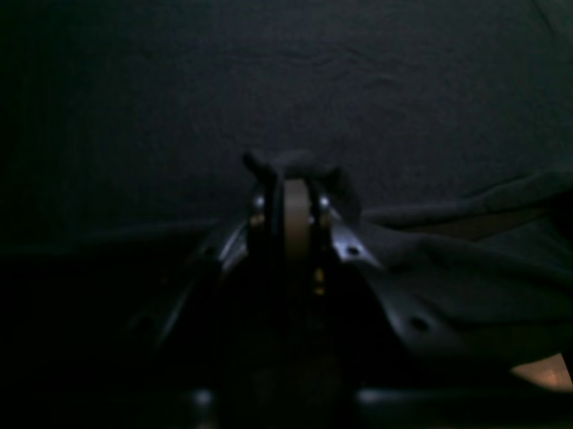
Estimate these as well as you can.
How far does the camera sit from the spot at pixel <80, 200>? about 6.6 inches
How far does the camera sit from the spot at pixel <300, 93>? about 9.0 inches
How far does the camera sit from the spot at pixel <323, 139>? about 8.6 inches
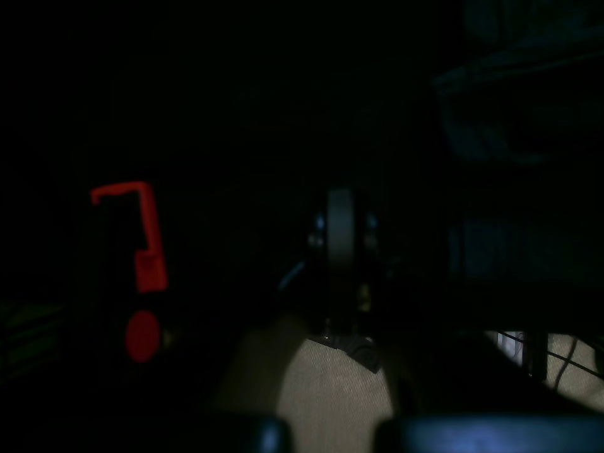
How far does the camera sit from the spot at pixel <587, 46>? about 4.9 inches
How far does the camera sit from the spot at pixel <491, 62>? about 5.3 inches
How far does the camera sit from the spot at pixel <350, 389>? about 33.0 inches
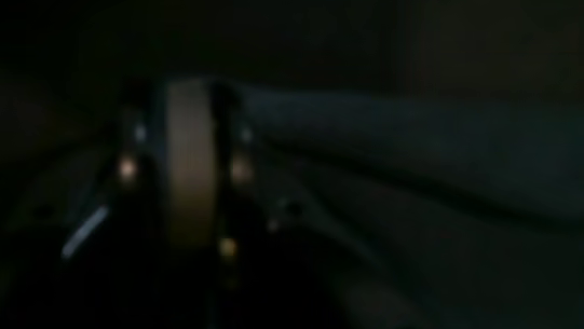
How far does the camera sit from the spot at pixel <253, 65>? about 7.4 inches
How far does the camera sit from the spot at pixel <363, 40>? about 7.8 inches
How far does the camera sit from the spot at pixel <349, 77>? about 7.7 inches
